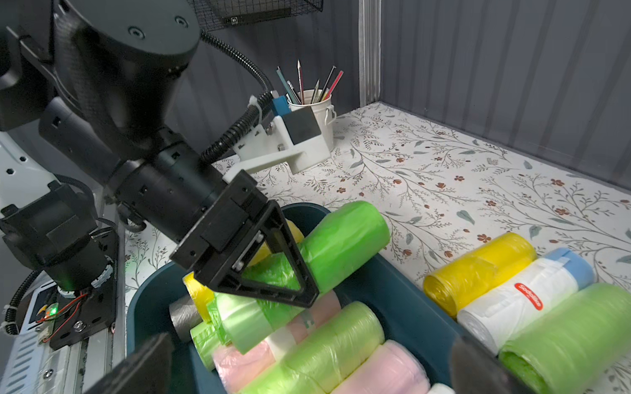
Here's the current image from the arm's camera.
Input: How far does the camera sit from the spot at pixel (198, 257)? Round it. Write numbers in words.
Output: Sixteen centimetres
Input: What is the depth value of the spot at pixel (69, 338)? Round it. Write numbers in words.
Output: Thirty-four centimetres
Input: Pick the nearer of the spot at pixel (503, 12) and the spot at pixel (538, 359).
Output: The spot at pixel (538, 359)
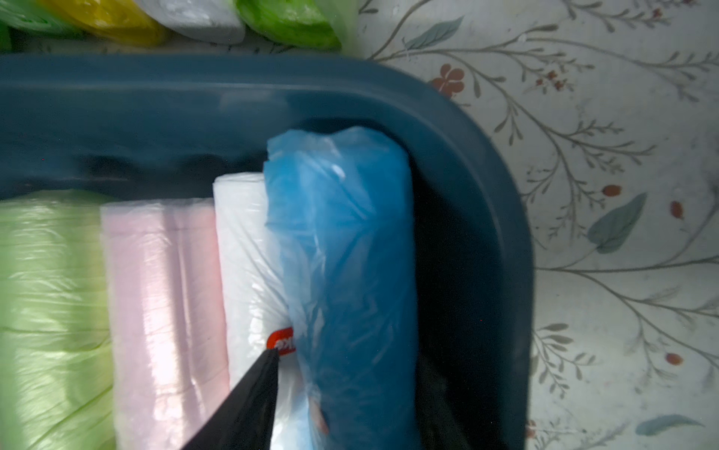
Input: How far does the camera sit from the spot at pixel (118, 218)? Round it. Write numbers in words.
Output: Ten centimetres
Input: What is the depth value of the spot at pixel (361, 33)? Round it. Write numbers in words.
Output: Thirteen centimetres
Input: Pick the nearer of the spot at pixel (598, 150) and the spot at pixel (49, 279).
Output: The spot at pixel (49, 279)
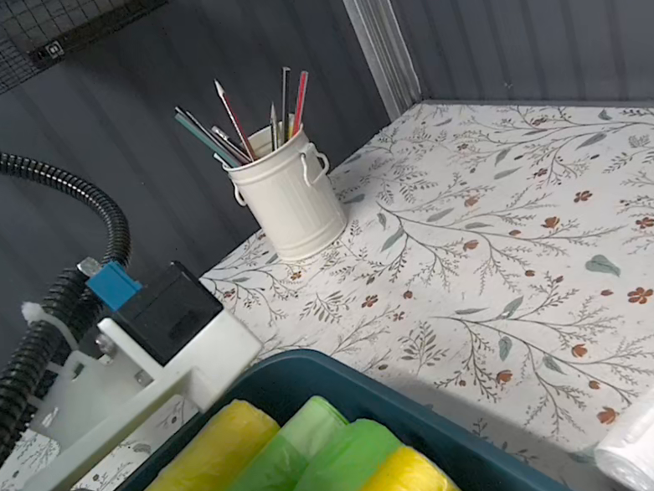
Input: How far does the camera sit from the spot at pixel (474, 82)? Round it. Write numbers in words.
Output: Eighty-two centimetres
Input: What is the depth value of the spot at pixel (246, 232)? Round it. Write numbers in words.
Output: Eighty-seven centimetres
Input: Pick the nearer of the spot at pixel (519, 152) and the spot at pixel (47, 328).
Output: The spot at pixel (47, 328)
